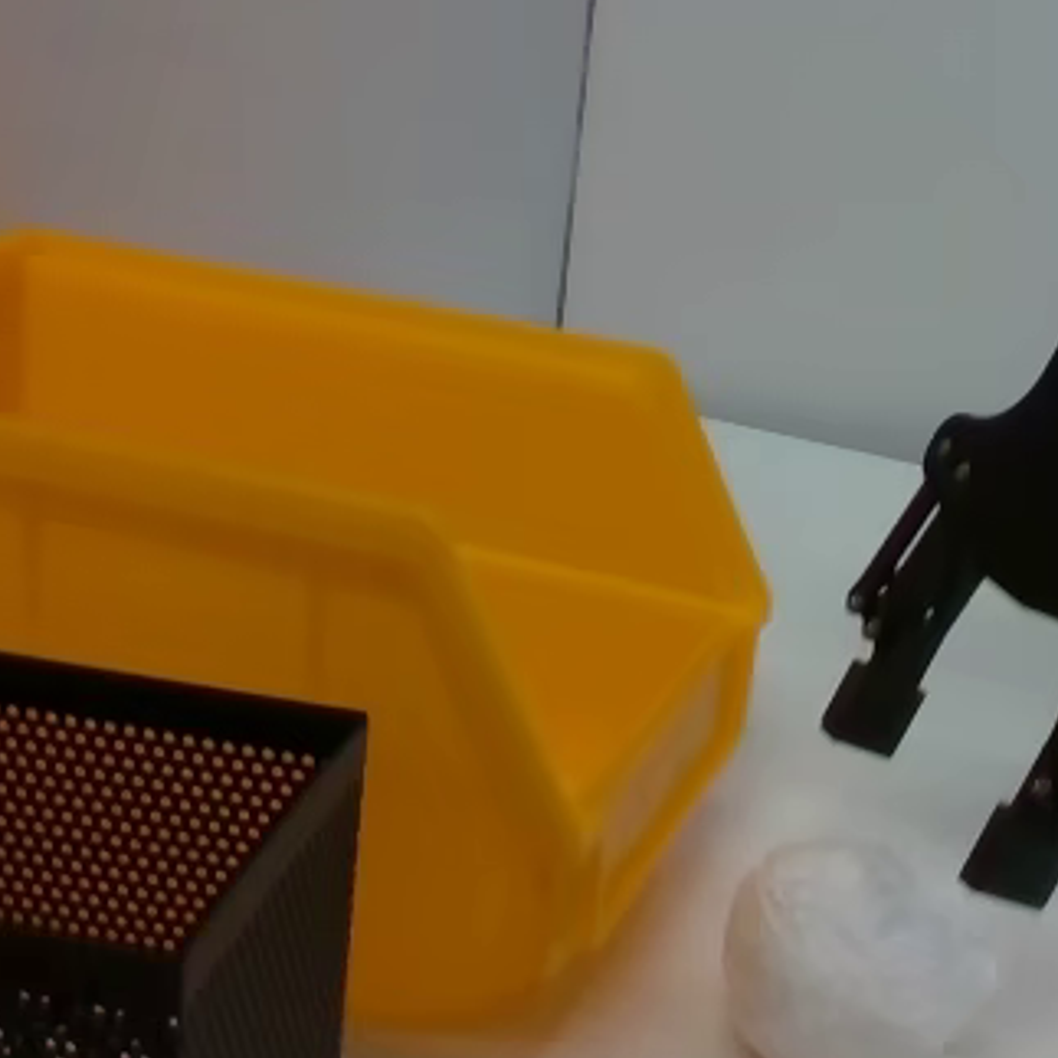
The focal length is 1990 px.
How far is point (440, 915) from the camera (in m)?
0.403
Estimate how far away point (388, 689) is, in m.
0.390
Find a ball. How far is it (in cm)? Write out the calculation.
Position in the image: (859, 977)
Edges: (733, 911), (971, 1020)
Span in the image = sqrt((971 - 733)**2 + (1020 - 911)**2) = 262 px
Physical span ~ 5.5 cm
Depth = focal length * physical span / span in the image = 1990 * 5.5 / 262 = 41.8 cm
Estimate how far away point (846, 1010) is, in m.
0.419
